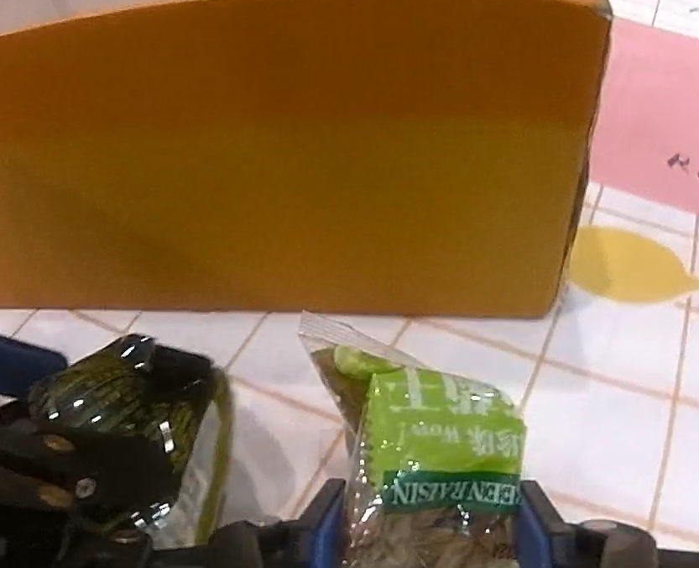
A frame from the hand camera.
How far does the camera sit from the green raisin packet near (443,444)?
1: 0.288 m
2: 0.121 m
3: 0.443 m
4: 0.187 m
2
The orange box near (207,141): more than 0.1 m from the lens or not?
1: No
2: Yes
2
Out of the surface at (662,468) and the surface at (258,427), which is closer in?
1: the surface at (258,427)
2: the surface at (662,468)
2
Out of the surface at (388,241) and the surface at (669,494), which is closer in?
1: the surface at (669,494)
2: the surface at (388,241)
1
